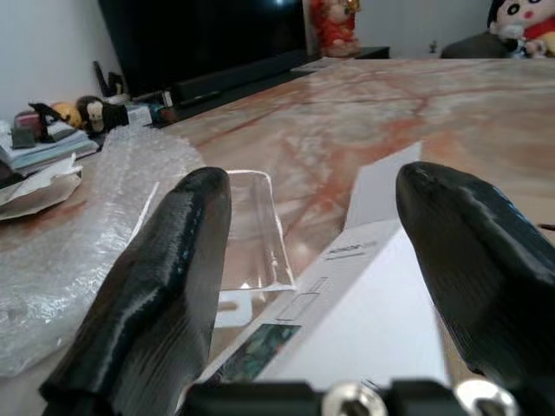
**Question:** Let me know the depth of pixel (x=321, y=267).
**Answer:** About 21.5 cm.

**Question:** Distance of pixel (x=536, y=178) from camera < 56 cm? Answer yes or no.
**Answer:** Yes.

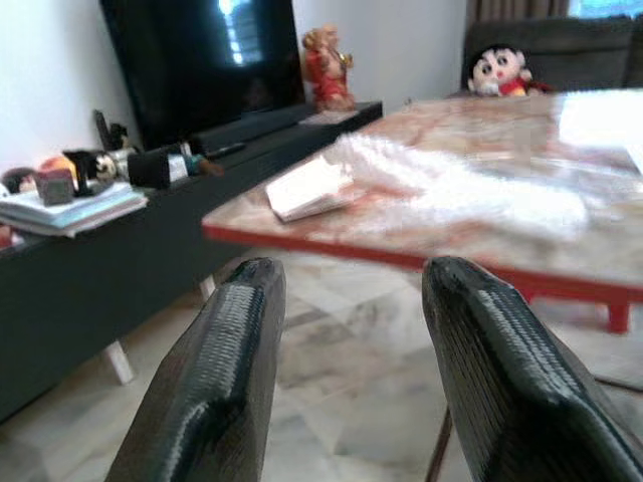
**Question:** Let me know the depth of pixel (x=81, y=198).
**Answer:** About 99.3 cm.

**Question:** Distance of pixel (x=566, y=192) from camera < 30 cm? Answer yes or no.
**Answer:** No.

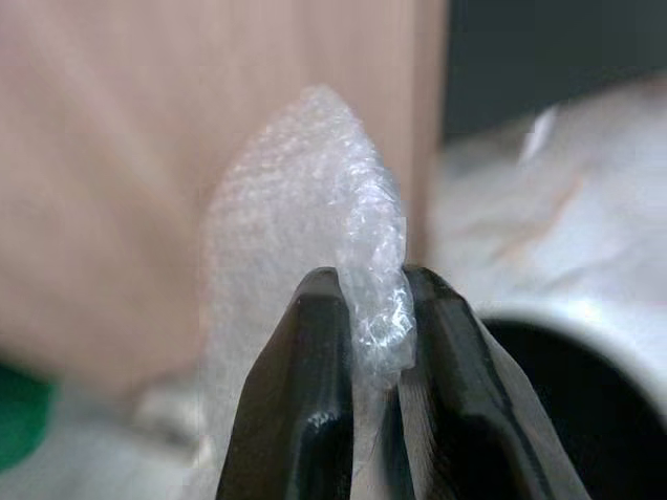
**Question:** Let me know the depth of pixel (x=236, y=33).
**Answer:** About 33.1 cm.

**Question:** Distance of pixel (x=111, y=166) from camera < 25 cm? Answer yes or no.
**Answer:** No.

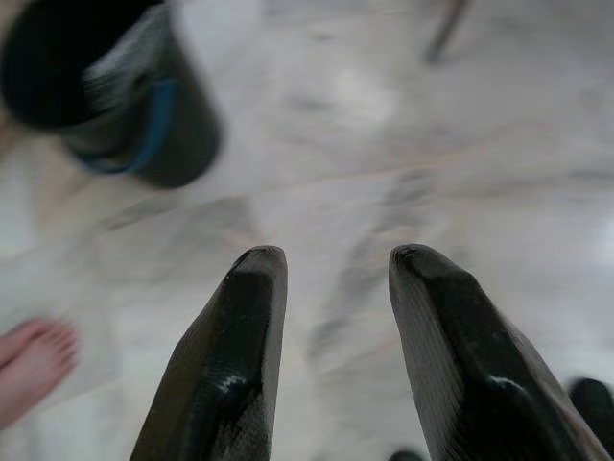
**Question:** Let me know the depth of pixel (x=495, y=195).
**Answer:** About 76.7 cm.

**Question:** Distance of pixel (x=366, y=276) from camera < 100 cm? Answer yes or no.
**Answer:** Yes.

